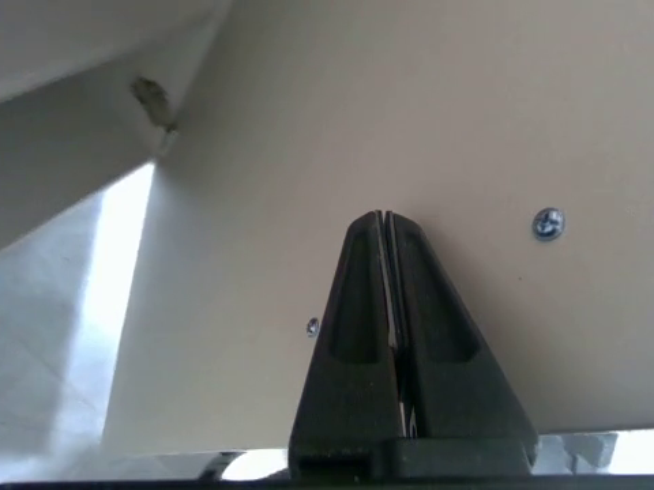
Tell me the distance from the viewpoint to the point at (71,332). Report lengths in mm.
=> ~634 millimetres
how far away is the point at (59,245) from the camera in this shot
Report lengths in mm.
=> ~653 millimetres
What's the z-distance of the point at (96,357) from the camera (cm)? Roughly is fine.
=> ~64 centimetres
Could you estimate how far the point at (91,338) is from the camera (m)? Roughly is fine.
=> ~0.65 metres
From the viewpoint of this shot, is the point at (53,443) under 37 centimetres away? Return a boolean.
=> false
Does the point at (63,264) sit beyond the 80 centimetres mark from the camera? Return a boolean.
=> false
